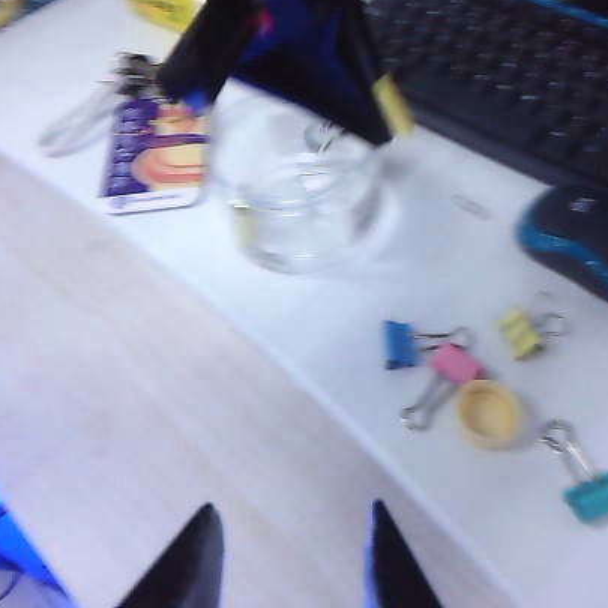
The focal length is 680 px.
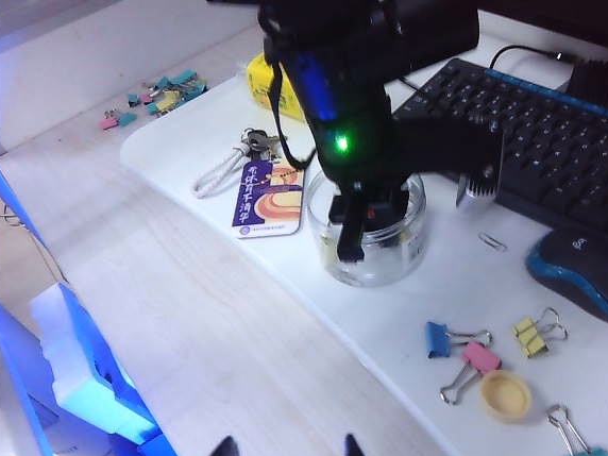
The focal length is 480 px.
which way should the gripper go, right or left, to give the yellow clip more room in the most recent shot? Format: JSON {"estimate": "left"}
